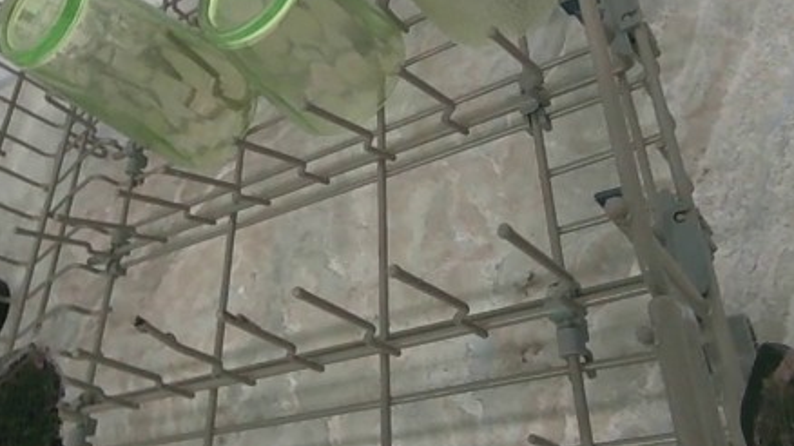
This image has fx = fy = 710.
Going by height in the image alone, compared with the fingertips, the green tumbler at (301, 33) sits higher.
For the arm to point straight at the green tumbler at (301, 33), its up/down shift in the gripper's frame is 1.5 inches down.
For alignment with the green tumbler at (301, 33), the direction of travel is left.
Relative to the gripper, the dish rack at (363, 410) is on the left.
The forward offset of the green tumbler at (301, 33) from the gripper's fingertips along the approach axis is 10.4 inches.
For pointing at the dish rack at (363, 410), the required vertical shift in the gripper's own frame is down.
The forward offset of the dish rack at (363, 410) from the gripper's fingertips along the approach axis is 7.4 inches.
